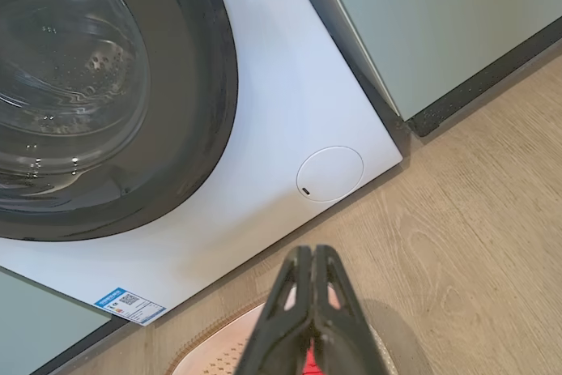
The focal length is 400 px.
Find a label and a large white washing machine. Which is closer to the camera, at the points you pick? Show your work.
Label: pixel (121, 303), depth ≈ 73.6 cm
Large white washing machine: pixel (78, 92), depth ≈ 48.7 cm
Depths: 48.7 < 73.6
Closer: large white washing machine
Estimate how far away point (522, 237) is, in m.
0.519
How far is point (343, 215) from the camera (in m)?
0.711
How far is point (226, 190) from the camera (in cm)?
61.7
